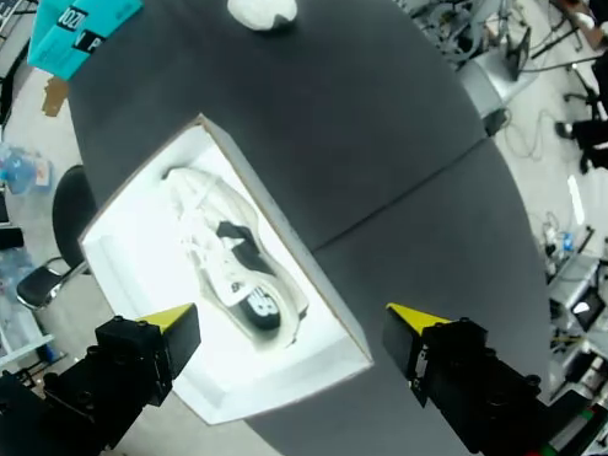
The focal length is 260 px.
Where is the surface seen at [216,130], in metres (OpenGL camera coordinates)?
(-0.110, 0.122, -0.299)

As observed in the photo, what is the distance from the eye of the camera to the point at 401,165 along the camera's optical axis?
0.364 m

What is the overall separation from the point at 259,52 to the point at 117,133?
311mm

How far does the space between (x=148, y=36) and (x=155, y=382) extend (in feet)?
1.975

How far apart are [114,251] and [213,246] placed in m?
0.239

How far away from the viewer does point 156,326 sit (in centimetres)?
7.7

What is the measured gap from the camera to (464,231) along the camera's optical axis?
369mm

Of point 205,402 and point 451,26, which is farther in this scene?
point 451,26

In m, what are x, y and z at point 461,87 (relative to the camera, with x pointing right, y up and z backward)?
(0.280, 0.238, -0.344)

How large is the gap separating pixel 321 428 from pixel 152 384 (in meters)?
0.509

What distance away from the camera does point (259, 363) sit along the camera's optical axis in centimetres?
39.6

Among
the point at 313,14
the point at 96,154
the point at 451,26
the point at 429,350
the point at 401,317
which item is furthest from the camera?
the point at 451,26

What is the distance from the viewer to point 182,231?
11.63 inches

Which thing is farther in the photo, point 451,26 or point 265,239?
point 451,26

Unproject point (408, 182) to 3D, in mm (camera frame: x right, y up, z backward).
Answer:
(158, 67, -366)

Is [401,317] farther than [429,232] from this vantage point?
No

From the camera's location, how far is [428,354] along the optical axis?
7.6cm

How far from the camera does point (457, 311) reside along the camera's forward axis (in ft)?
1.252

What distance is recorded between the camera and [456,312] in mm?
382

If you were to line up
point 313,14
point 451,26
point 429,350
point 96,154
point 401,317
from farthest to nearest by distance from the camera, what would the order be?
point 451,26, point 96,154, point 313,14, point 401,317, point 429,350

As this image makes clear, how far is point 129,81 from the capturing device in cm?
36.9

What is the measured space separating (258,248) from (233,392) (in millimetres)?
286

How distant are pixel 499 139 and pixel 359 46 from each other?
47.72 inches
